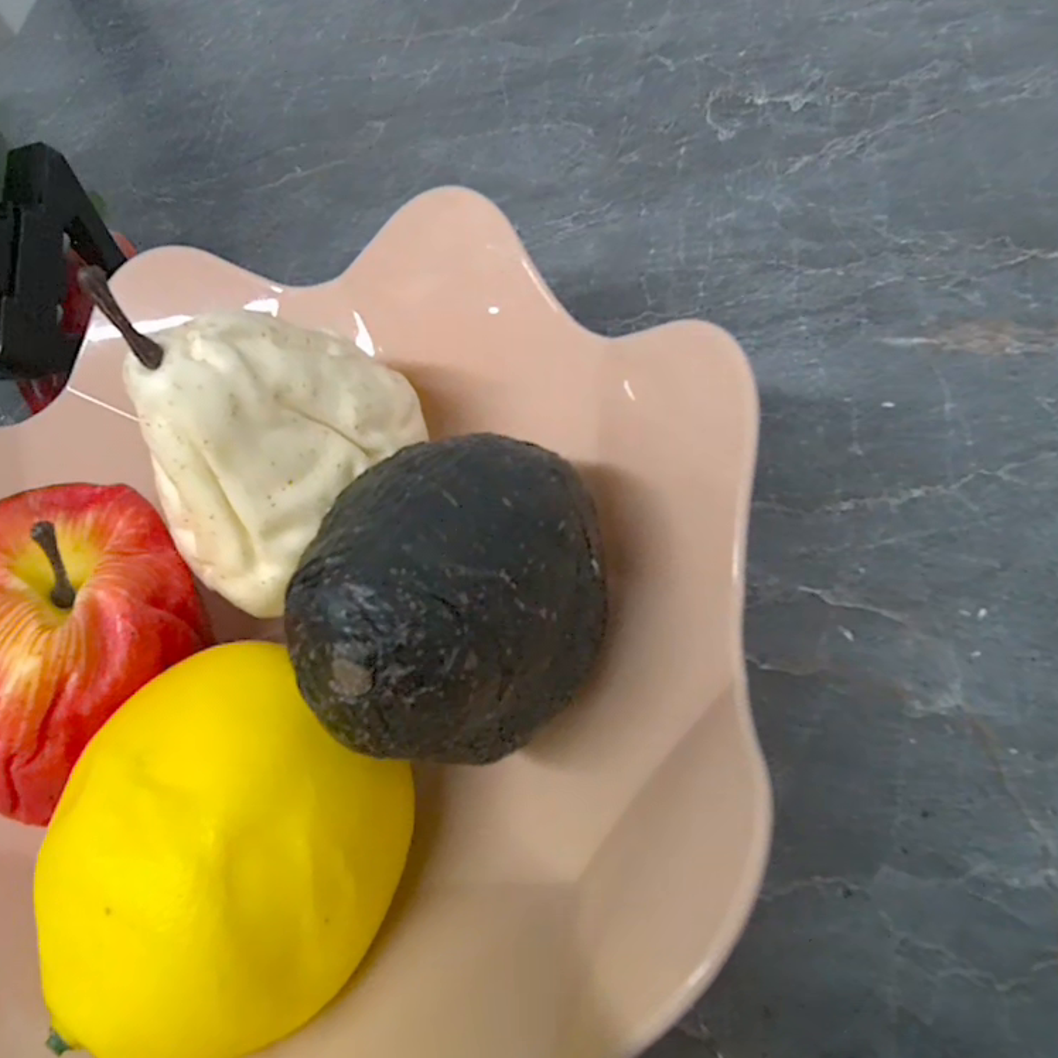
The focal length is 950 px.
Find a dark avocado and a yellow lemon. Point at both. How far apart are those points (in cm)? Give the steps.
Dark avocado: pixel (451, 577), depth ≈ 15.4 cm
Yellow lemon: pixel (225, 847), depth ≈ 17.0 cm
Offset in the image plane ≈ 6.1 cm
Depth offset = 17.0 - 15.4 = 1.6 cm
Total distance = sqrt(offset in the image plane^2 + depth offset^2) = sqrt(6.1^2 + 1.6^2) = 6.3 cm
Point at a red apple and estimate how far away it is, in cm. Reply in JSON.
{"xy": [55, 618], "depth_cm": 20.3}
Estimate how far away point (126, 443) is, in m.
0.281
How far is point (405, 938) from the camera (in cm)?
19.5
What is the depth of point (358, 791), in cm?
18.1
